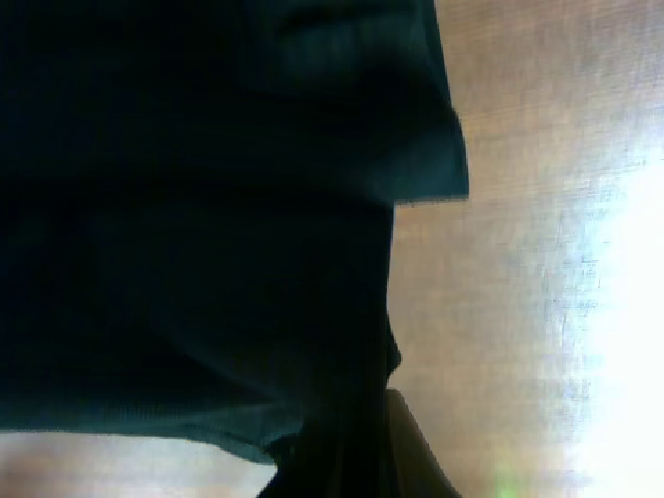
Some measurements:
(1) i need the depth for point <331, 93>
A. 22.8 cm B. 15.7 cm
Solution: B.
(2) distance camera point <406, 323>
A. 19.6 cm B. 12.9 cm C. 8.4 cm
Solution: A.
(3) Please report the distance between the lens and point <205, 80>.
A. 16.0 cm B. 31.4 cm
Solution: A.
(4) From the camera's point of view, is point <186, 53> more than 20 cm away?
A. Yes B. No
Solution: B.
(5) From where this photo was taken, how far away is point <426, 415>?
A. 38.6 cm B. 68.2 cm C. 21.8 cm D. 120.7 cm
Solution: C.
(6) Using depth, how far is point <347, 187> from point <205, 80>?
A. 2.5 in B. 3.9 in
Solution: A.
